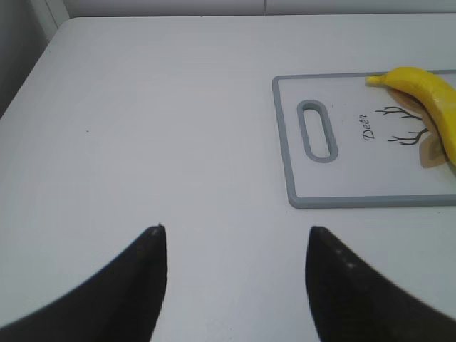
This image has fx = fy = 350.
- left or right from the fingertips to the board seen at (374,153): Right
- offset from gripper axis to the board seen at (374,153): Right 17.3 cm; down 7.0 cm
